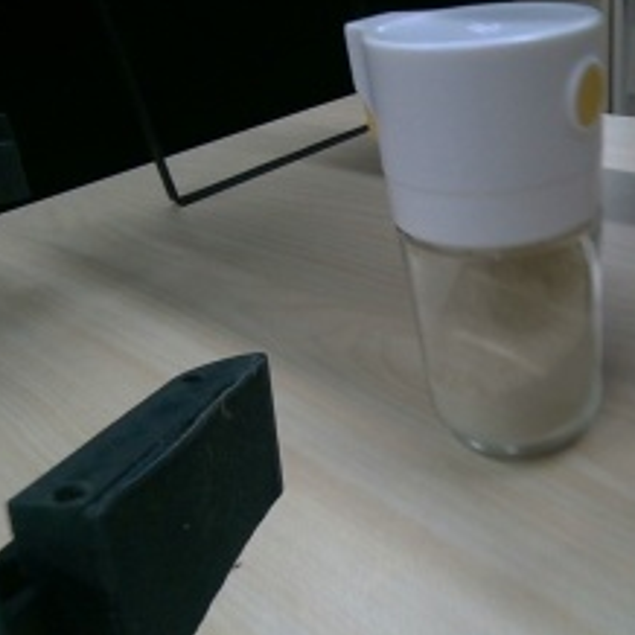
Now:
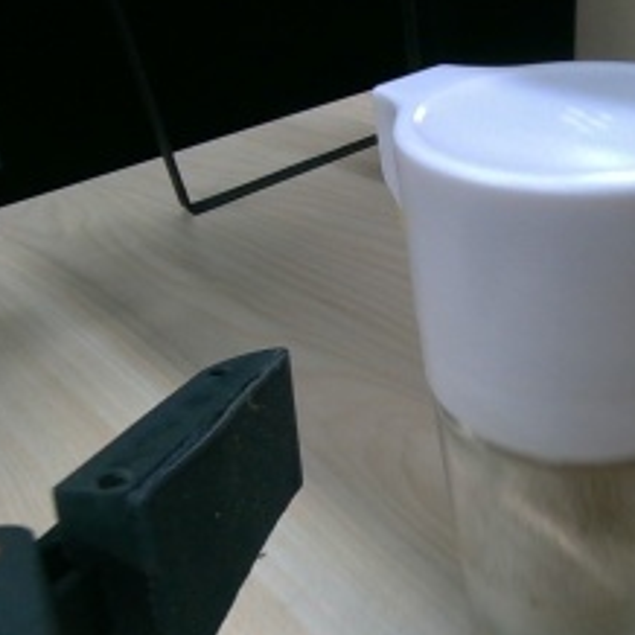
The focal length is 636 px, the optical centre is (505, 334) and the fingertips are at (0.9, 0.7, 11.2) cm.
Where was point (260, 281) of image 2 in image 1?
[250, 249]
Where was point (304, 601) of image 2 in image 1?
[312, 447]
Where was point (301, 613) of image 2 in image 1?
[310, 453]
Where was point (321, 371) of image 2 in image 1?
[311, 305]
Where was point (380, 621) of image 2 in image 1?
[371, 452]
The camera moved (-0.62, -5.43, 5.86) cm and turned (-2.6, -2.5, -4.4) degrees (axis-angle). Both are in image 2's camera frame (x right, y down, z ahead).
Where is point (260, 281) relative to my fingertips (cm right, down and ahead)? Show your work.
In image 1: (250, 249)
Lens distortion: small
Without the rotation = (250, 249) rotated by (2.6, 2.5, 4.4) degrees = (288, 203)
Parallax in y = 203 - 281 = -78 px
Pixels from centre = 203 - 334 = -131 px
Depth = (focal length * move down - pixels from centre * move ahead) / parallax = (636 * (-5.43) - (-131) * 5.86) / (-78) = (-3453.48 - (-767.66)) / (-78) = -2685.82 / (-78) = 34.4 cm
Right of the camera = (x - centre x) * depth / focal length = (260 - 505) * 34.4 / 636 = -13.3 cm
Down from the camera = (y - centre y) * depth / focal length = (281 - 334) * 34.4 / 636 = -2.9 cm
From the fingertips = (right, down, depth) - fingertips = (-13.3, -2.9, 34.4) - (0.9, 0.7, 11.2) = (-14.2, -3.6, 23.2) cm
If I closed now, would that point be between the fingertips? no
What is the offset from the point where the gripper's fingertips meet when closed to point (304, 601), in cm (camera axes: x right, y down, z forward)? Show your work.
In image 1: (312, 447)
Lens distortion: small
Without the rotation = (312, 447) rotated by (2.6, 2.5, 4.4) degrees = (336, 403)
Parallax in y = 403 - 601 = -198 px
Pixels from centre = 403 - 334 = 69 px
Depth = (focal length * move down - pixels from centre * move ahead) / parallax = (636 * (-5.43) - 69 * 5.86) / (-198) = (-3453.48 - 404.34) / (-198) = -3857.82 / (-198) = 19.5 cm
Right of the camera = (x - centre x) * depth / focal length = (304 - 505) * 19.5 / 636 = -6.2 cm
Down from the camera = (y - centre y) * depth / focal length = (601 - 334) * 19.5 / 636 = 8.2 cm
From the fingertips = (right, down, depth) - fingertips = (-6.2, 8.2, 19.5) - (0.9, 0.7, 11.2) = (-7.1, 7.5, 8.3) cm
If I closed now, would that point be between the fingertips? no
